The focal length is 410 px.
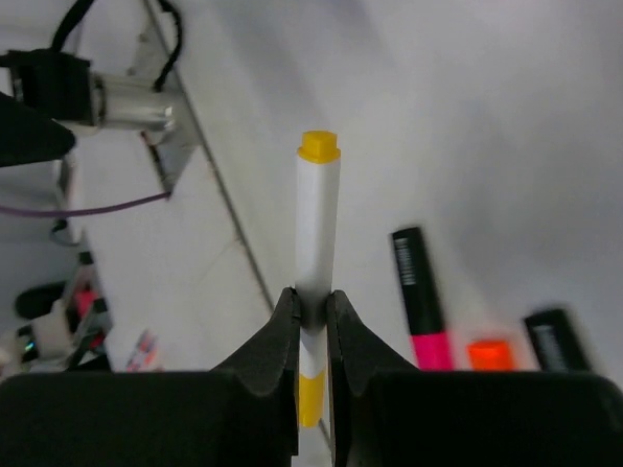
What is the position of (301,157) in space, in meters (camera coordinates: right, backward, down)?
(-0.003, -0.118, -0.022)

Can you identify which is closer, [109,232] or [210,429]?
[210,429]

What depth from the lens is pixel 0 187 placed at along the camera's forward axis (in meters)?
1.092

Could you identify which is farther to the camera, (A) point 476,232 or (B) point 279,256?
(B) point 279,256

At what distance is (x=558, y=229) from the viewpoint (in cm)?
21.9

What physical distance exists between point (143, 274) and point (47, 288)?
1.418m

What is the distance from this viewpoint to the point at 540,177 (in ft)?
0.730

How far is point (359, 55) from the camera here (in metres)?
0.305

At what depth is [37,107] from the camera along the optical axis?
421 mm

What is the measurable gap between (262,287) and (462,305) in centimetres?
22.2

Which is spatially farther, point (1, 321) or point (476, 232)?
point (1, 321)

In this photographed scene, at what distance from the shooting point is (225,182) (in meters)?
0.464

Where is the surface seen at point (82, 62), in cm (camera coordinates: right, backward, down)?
(-24.6, -44.6, -18.4)

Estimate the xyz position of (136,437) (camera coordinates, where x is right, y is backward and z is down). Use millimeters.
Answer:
(-13, -31, 16)

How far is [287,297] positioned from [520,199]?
16.6cm

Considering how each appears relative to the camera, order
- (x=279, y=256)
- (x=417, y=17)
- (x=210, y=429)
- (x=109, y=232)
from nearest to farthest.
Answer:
1. (x=210, y=429)
2. (x=417, y=17)
3. (x=279, y=256)
4. (x=109, y=232)

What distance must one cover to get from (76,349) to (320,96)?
3.068 ft

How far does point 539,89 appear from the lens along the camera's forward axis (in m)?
0.218

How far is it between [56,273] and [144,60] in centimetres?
149.9

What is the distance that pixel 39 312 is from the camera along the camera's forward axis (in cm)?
179.3

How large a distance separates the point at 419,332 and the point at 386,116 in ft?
0.503

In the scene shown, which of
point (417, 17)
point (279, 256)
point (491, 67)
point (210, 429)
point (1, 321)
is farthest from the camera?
point (1, 321)

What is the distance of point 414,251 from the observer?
0.911 feet
